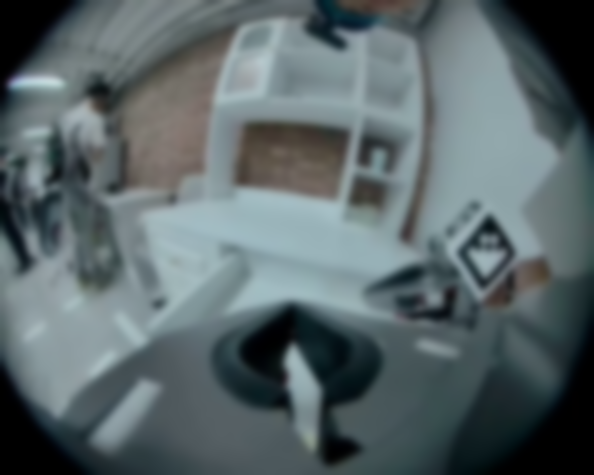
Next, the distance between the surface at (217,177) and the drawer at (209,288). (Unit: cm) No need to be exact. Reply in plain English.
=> The actual distance between the surface at (217,177) and the drawer at (209,288) is close to 73 centimetres.
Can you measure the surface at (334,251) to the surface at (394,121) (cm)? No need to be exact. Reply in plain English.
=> A straight line from the surface at (334,251) to the surface at (394,121) would be 62 centimetres long.
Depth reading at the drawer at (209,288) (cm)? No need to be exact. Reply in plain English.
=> The drawer at (209,288) appears at a camera distance of 25 centimetres.
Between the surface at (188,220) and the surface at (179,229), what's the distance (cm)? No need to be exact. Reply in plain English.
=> The estimated distance from the surface at (179,229) to the surface at (188,220) is 5 centimetres.
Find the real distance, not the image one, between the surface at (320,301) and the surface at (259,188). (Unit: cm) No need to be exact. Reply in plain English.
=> distance from the surface at (320,301) to the surface at (259,188) is roughly 77 centimetres
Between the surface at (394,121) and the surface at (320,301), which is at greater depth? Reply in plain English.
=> Looking at the surface at (394,121) and the surface at (320,301), the one further back is the surface at (394,121).
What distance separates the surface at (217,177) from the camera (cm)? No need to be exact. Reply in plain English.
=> The camera is separated from the surface at (217,177) by 73 centimetres.
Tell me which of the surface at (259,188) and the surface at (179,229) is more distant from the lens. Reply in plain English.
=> When the surface at (259,188) and the surface at (179,229) are compared by camera distance, the farther is the surface at (259,188).
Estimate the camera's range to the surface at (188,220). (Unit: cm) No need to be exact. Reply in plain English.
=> The estimated depth of the surface at (188,220) from the camera is 38 centimetres.
